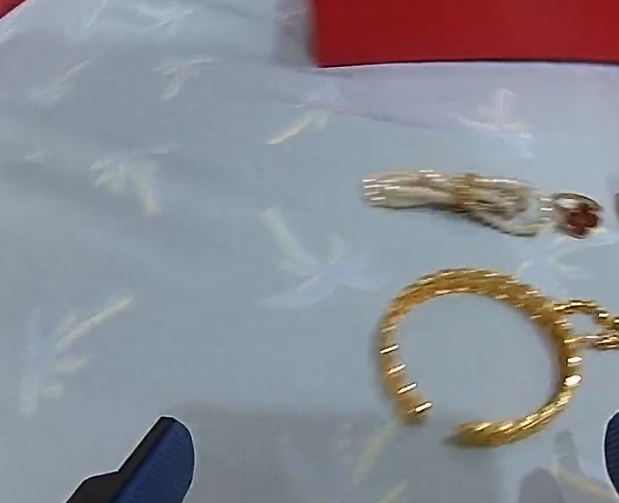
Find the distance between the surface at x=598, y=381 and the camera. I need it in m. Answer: 0.139 m
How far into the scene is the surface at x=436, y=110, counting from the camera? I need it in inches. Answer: 9.5 in
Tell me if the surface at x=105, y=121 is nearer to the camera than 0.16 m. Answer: nope
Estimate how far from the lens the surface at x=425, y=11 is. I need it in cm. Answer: 24.9 cm
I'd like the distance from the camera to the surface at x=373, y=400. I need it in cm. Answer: 14.4 cm
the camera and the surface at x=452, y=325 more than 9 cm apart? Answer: yep
